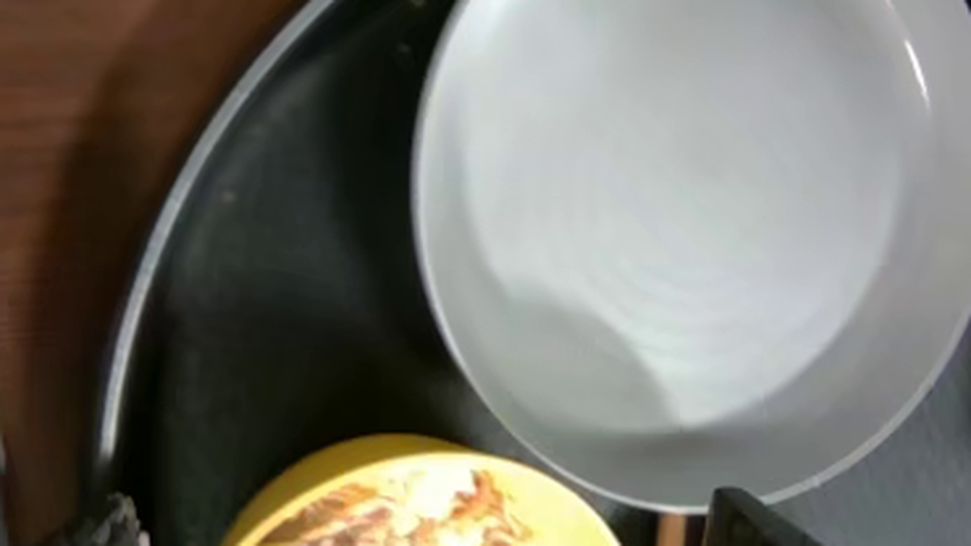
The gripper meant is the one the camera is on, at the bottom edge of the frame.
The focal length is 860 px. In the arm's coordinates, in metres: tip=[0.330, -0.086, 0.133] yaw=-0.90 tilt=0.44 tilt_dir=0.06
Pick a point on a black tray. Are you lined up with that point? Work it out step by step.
Black tray: pixel (279, 353)
Spot straight below the gripper: (287, 308)
Offset right in the picture ≈ -0.002 m
Offset up in the picture ≈ -0.012 m
Picture right, in the arm's axes = (cos(yaw), sin(yaw)) = (cos(-0.90), sin(-0.90)) = (0.622, -0.783)
Picture up, in the arm's axes = (-sin(yaw), cos(yaw)) = (0.783, 0.622)
Move = offset right × picture right + offset up × picture up = -0.002 × (0.622, -0.783) + (-0.012) × (0.783, 0.622) = (-0.011, -0.006) m
Goal = tip + move = (0.330, -0.086) + (-0.011, -0.006) = (0.319, -0.092) m
Distance to move = √((-0.011)² + (-0.006)²) = 0.013 m
Lined up (within 0.02 m)? 0.013 < 0.02, so yes
